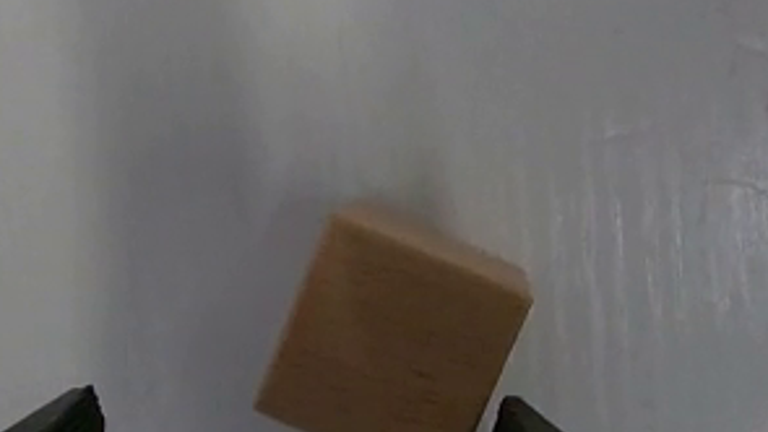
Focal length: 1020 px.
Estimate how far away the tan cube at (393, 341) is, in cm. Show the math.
Physical span ≈ 2.9 cm
Opposite edges: (298, 299), (493, 385)
Span in the image = √((493 - 298)² + (385 - 299)²) = 213 px
Depth = focal length · physical span / span in the image = 1020 · 2.9 / 213 = 13.9 cm
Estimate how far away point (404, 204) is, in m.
0.164
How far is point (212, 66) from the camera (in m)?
0.165
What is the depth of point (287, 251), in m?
0.168
